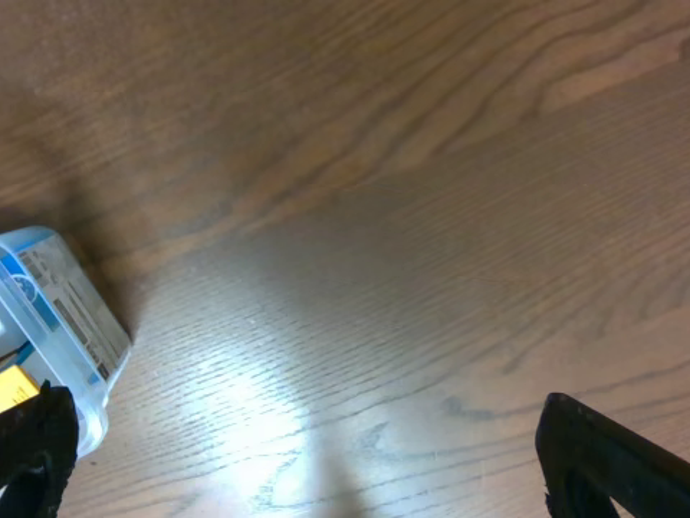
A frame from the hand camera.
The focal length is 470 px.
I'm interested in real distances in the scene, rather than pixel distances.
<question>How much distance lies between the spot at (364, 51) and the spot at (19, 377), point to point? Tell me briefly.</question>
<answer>Straight line: 280 mm.</answer>
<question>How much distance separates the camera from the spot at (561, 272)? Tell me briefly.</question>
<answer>Approximately 361 mm.</answer>
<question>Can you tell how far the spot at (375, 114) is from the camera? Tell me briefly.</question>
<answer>Maybe 313 mm.</answer>
